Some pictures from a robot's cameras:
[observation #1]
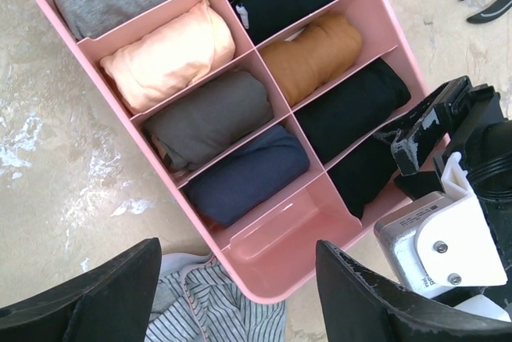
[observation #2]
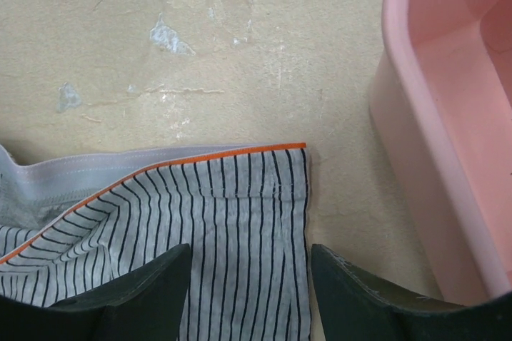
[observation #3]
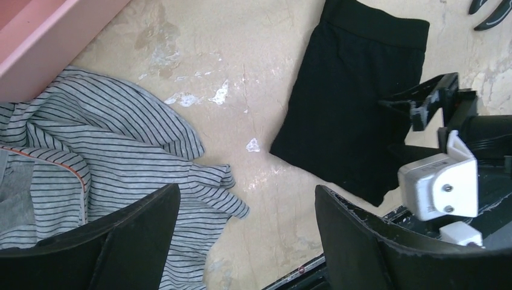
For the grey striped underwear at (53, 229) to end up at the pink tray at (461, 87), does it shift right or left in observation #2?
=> right
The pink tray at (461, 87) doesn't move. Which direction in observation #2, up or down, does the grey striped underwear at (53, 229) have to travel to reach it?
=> up
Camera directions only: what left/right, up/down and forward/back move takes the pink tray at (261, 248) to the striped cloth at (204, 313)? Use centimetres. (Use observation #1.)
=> left 5.9 cm, then down 6.3 cm, then back 1.8 cm
